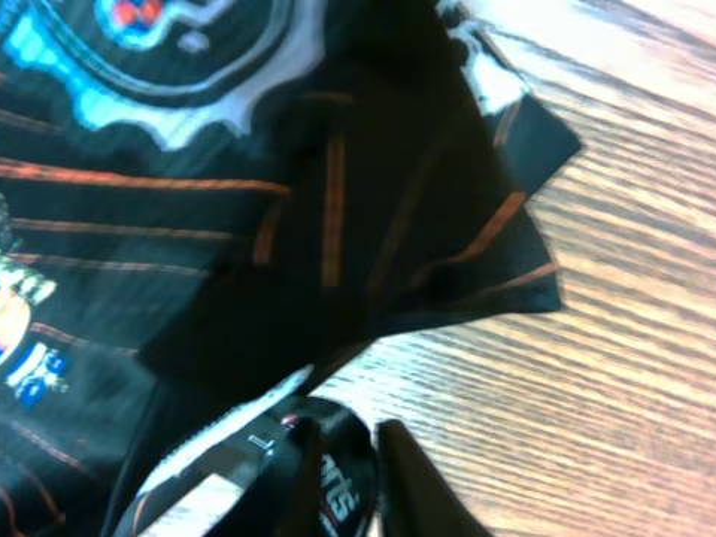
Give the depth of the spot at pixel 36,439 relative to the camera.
4.8 in
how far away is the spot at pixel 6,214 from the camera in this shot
4.0 in
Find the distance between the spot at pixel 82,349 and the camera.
4.5 in
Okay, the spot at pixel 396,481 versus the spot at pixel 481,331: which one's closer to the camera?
the spot at pixel 396,481
